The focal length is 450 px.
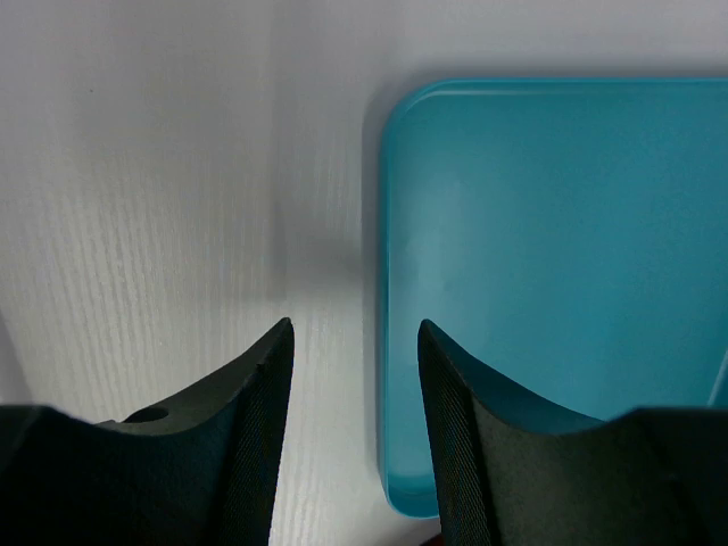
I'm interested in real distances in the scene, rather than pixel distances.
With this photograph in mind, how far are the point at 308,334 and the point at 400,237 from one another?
0.05m

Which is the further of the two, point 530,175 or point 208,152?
point 530,175

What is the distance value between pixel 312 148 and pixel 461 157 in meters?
0.05

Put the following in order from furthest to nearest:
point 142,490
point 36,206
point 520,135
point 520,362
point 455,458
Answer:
point 520,362 → point 520,135 → point 36,206 → point 455,458 → point 142,490

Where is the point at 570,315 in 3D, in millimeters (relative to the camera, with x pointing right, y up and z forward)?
(91, -18, 197)

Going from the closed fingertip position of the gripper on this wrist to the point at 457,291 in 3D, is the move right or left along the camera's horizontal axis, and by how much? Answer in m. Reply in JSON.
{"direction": "right", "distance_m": 0.041}

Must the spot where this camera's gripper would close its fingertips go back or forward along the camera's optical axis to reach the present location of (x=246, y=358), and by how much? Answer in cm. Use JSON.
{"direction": "back", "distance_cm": 4.2}

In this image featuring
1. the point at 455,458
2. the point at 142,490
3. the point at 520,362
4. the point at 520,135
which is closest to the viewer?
the point at 142,490

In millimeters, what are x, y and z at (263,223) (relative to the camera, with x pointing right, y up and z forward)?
(-35, 18, 153)

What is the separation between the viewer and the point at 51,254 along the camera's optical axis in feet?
0.47

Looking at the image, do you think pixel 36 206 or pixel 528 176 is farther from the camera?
pixel 528 176

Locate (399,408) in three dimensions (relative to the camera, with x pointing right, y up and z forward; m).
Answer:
(0.015, -0.058, 0.195)

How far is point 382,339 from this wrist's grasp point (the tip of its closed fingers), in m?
0.03

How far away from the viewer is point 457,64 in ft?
0.48

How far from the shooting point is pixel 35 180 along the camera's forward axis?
13.4 cm

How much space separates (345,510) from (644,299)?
0.560 ft

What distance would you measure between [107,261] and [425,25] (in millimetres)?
129

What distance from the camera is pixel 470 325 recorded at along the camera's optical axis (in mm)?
187

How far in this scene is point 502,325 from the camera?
191mm

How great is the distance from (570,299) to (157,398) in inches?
6.86

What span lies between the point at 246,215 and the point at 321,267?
0.106ft

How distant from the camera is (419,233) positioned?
0.546 ft

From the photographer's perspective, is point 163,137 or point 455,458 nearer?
point 455,458

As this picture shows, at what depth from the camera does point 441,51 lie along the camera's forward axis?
145mm

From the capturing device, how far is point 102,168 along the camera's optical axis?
13.7 cm

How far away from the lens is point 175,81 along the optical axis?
13.2 cm

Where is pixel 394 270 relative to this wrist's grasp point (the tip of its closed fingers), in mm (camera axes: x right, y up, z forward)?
(14, 20, 20)
